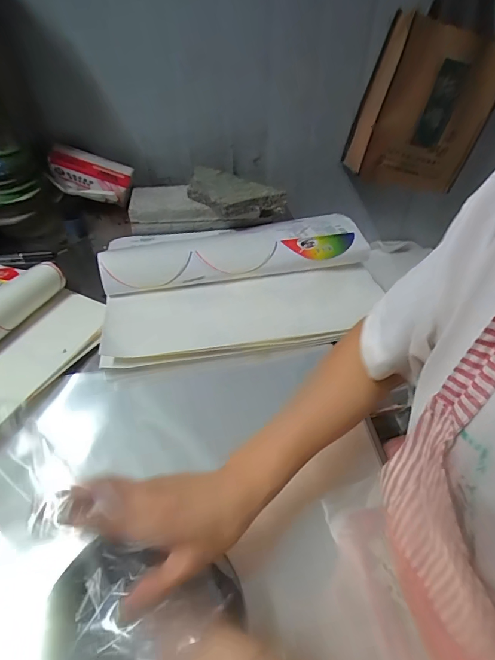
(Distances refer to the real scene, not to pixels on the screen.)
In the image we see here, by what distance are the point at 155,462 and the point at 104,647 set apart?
0.251 meters

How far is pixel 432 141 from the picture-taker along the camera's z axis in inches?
33.59

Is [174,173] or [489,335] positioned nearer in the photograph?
[489,335]

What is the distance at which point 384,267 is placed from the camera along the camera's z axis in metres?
1.166

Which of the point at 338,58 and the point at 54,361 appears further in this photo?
the point at 338,58

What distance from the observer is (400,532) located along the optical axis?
352mm

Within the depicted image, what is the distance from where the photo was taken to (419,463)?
31.4 cm

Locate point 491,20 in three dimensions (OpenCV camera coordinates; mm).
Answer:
(467, -593, 742)

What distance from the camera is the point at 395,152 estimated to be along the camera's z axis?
86.0cm

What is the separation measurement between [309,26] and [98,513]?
35.69 inches

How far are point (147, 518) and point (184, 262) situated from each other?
47.4cm

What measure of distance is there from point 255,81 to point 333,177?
39.4 centimetres

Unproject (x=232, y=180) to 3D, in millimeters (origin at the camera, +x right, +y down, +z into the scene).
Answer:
(-31, -309, 798)

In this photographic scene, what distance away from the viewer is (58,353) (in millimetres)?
587

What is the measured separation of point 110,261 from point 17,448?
323 mm

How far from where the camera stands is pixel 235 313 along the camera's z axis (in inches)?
27.61

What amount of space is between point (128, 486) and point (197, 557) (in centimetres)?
7.4

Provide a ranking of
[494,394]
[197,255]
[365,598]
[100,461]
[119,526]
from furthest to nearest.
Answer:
[197,255] → [100,461] → [365,598] → [119,526] → [494,394]

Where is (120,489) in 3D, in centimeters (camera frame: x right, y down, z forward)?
(-9.8, 12.3, 29.9)

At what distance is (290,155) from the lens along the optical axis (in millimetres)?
980

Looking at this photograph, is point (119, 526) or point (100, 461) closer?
point (119, 526)

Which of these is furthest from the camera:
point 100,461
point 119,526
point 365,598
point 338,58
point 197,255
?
point 338,58

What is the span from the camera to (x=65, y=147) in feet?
2.624
